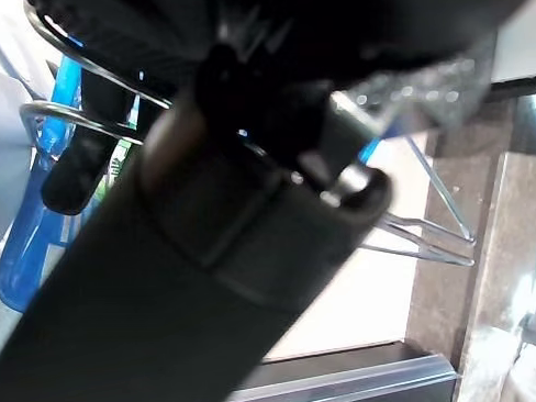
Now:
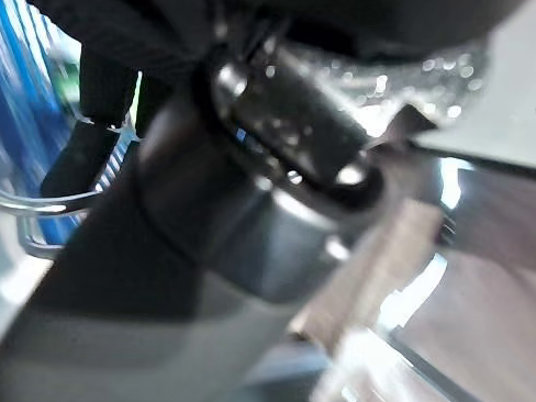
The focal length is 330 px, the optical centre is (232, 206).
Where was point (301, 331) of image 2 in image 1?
[410, 341]
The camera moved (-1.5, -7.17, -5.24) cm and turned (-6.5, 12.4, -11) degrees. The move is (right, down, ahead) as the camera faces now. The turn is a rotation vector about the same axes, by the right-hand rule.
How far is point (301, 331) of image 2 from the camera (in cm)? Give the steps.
In image 1: (410, 341)
Lens distortion: small
Without the rotation = (410, 341) rotated by (6.5, -12.4, 11) degrees = (300, 312)
Parallax in y = 312 - 331 = -19 px
Pixels from centre = 312 - 206 = 106 px
Depth = (focal length × move down - pixels from centre × move ahead) / parallax = (330 × (-7.17) - 106 × (-5.24)) / (-19) = (-2366.1 - (-555.44)) / (-19) = -1810.66 / (-19) = 95.3 cm
